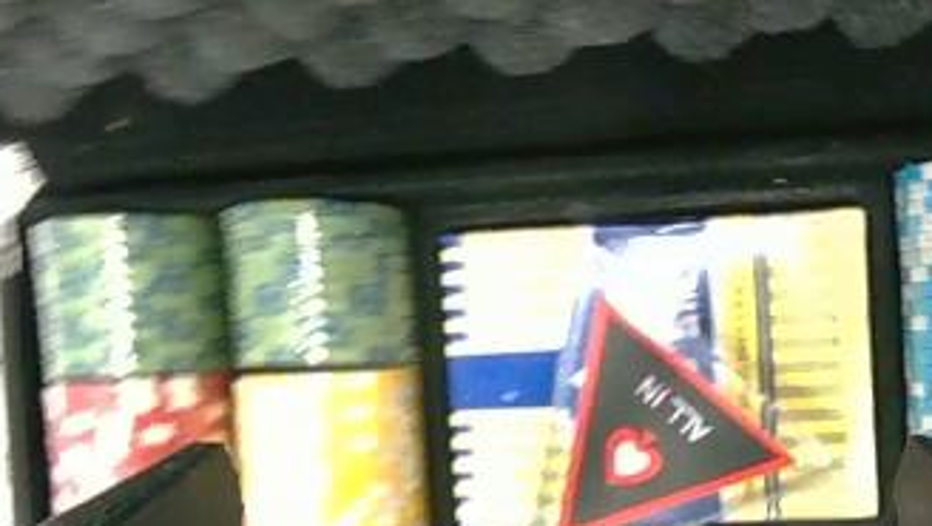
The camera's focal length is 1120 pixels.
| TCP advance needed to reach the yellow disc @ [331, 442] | 4.9 centimeters. |
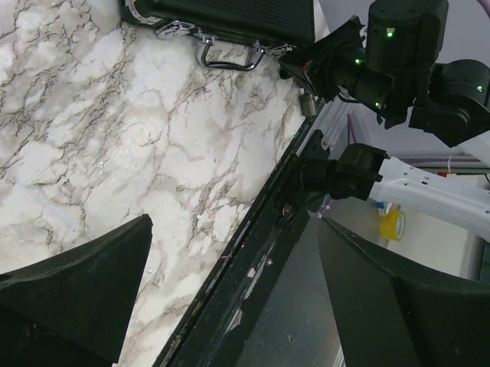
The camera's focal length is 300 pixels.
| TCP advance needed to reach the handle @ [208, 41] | 28.9 centimeters. |
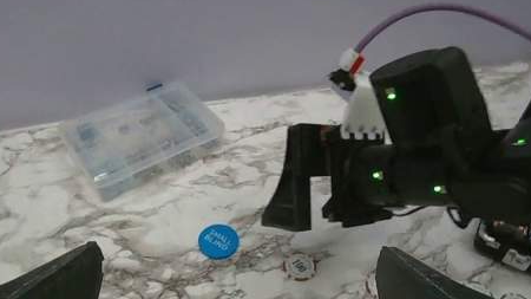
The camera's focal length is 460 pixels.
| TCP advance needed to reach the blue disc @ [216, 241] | 24.7 centimeters. |
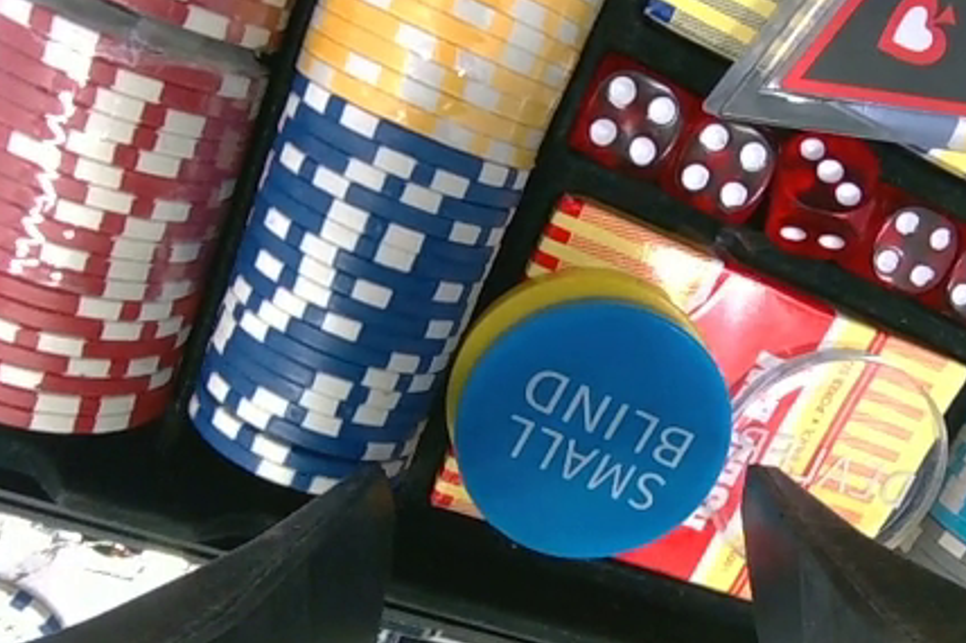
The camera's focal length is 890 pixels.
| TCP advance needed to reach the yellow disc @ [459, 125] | 2.9 centimeters. |
